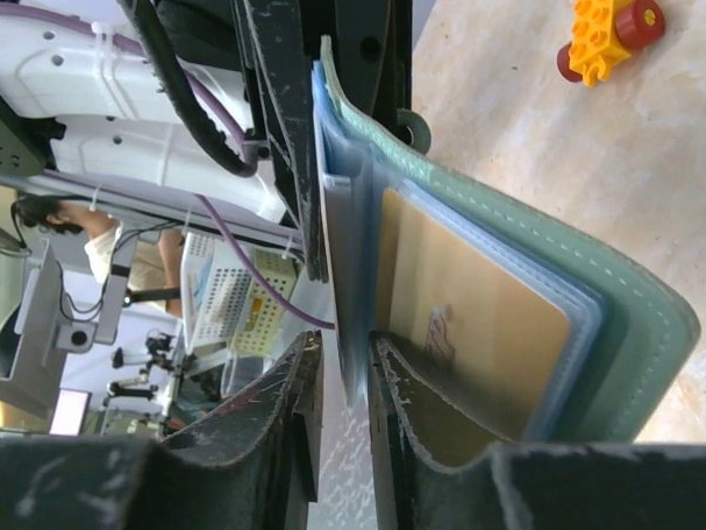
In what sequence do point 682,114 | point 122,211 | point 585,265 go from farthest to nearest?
point 122,211 → point 682,114 → point 585,265

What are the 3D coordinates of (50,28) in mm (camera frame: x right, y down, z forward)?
(-198, -155, 329)

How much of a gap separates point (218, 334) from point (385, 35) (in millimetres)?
884

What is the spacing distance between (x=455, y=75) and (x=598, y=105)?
9.27 inches

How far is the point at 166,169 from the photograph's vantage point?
42.9cm

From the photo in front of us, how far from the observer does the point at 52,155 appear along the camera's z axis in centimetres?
40.3

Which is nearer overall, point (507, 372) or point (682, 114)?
point (507, 372)

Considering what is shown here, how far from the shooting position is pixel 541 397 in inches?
3.79

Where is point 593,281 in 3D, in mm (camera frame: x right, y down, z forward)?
(41, 3, 85)

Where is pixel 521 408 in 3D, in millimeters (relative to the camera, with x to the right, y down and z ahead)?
(34, 29, 101)

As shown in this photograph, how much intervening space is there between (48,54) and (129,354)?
365.2 centimetres

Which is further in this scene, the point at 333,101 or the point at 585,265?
the point at 333,101

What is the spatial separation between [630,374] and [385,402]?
0.138 feet

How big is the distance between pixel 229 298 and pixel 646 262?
0.795 meters

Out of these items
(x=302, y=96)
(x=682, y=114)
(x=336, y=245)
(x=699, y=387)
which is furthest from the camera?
(x=682, y=114)

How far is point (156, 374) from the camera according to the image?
10.379ft

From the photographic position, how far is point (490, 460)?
3.3cm

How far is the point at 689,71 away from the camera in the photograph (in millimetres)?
275

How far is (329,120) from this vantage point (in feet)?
0.427

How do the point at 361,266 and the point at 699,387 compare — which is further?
the point at 699,387

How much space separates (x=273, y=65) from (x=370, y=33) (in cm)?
3.5

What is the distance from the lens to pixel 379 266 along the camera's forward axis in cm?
13.4

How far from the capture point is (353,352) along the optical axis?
5.95 inches
